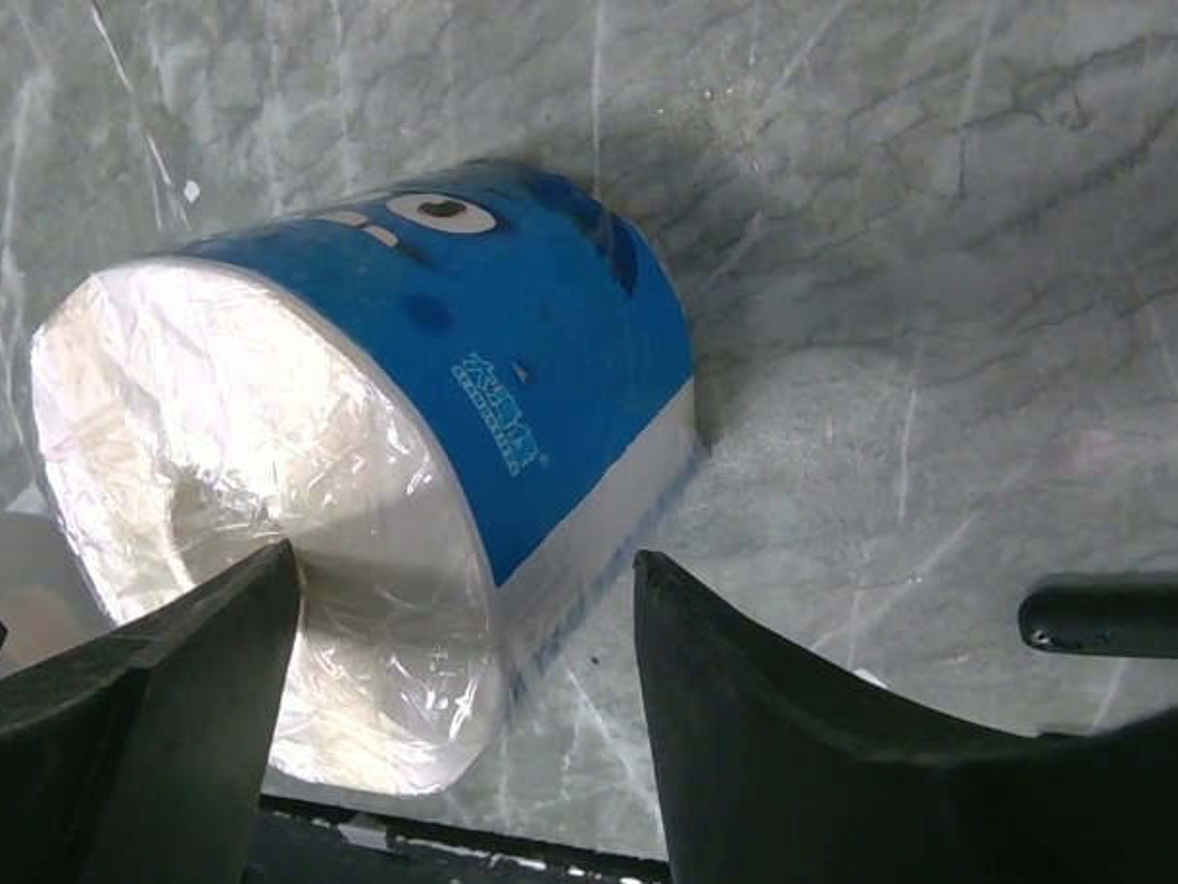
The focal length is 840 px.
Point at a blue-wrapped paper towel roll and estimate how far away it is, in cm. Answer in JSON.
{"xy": [379, 383], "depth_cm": 11.7}
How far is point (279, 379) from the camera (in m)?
0.12
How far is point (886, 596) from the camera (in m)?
0.20
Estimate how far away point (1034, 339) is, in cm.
16.3
